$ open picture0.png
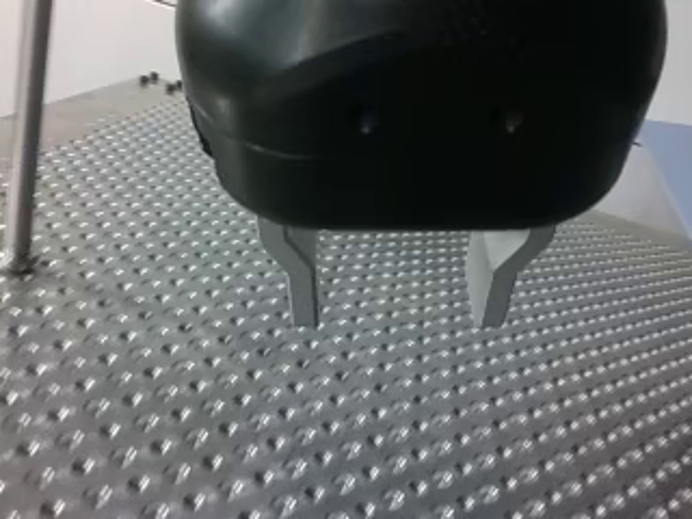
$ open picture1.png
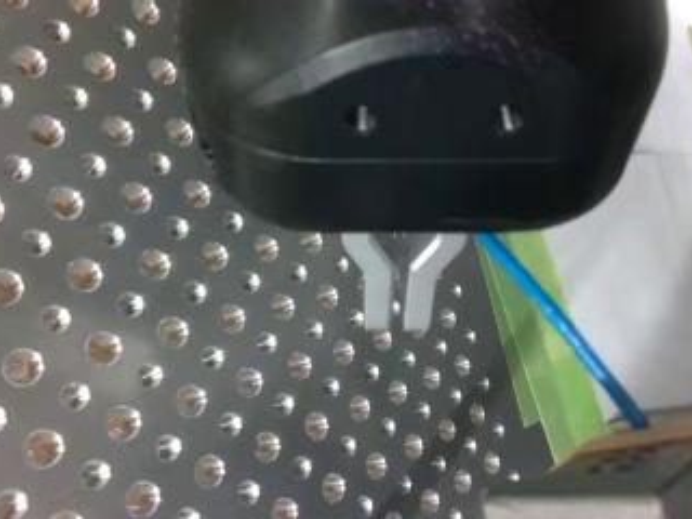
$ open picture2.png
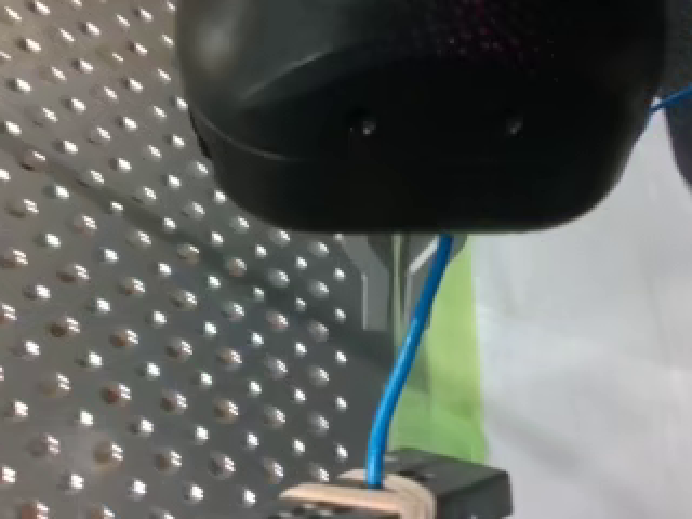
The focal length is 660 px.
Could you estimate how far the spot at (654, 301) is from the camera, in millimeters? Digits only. 450
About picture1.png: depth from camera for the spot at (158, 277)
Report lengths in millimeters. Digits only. 186
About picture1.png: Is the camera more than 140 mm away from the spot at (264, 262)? yes
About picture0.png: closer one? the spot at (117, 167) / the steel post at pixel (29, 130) steel post at pixel (29, 130)
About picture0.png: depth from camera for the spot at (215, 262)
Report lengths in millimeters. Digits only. 387
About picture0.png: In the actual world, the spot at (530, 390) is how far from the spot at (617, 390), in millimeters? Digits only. 64
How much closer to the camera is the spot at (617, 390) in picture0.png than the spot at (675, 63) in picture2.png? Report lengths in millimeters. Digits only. 216
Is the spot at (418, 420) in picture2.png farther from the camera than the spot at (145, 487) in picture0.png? yes
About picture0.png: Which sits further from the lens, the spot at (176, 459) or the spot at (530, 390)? spot at (530, 390)
